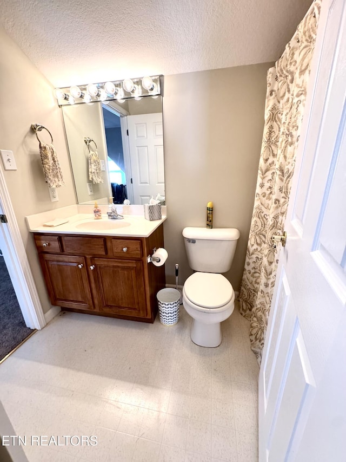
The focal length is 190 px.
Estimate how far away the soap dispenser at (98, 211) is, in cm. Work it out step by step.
Opposite edges: (95, 202), (98, 219)
True size across the line of sight ≈ 16.4 cm
Size in the image = √((98 - 95)² + (219 - 202)²) = 17 px
Depth = focal length × true size / size in the image = 190 × 16.4 / 17 = 183.3 cm
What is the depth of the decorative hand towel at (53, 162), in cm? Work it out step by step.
Opposite edges: (46, 143), (56, 188)
True size across the line of sight ≈ 36.5 cm
Size in the image = √((56 - 46)² + (188 - 143)²) = 46 px
Depth = focal length × true size / size in the image = 190 × 36.5 / 46 = 150.8 cm
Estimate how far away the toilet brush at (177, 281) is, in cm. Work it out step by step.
Opposite edges: (176, 264), (180, 305)
True size across the line of sight ≈ 39.3 cm
Size in the image = √((180 - 176)² + (305 - 264)²) = 41 px
Depth = focal length × true size / size in the image = 190 × 39.3 / 41 = 182.1 cm
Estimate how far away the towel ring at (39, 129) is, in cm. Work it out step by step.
Opposite edges: (38, 123), (51, 143)
True size across the line of sight ≈ 19.0 cm
Size in the image = √((51 - 38)² + (143 - 123)²) = 24 px
Depth = focal length × true size / size in the image = 190 × 19.0 / 24 = 150.4 cm
